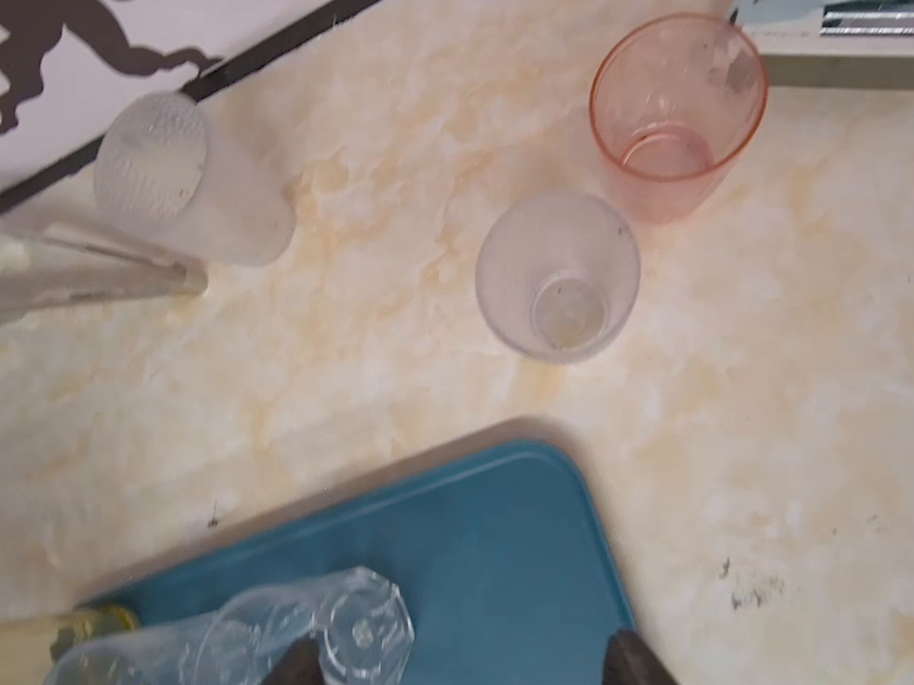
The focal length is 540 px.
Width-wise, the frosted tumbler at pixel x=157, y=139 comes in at 6.9 centimetres.
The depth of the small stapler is 27.3 centimetres.
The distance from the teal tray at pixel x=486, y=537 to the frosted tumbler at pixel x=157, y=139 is 27.9 centimetres.
